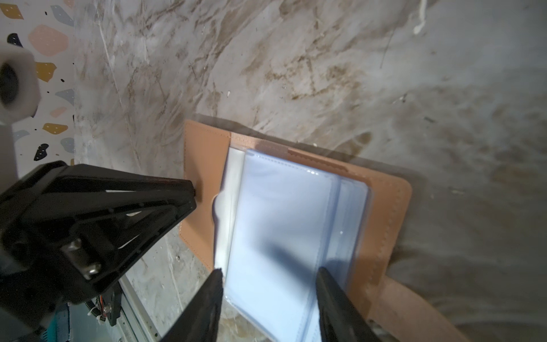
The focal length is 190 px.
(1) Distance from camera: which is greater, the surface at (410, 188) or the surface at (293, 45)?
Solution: the surface at (293, 45)
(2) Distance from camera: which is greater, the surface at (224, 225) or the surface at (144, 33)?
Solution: the surface at (144, 33)
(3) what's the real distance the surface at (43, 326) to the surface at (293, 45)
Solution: 19.5 cm
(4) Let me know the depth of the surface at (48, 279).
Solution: 10.6 cm
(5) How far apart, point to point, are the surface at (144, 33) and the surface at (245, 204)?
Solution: 22.2 cm
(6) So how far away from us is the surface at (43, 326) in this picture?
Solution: 10.2 cm
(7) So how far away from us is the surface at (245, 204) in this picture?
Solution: 12.0 cm
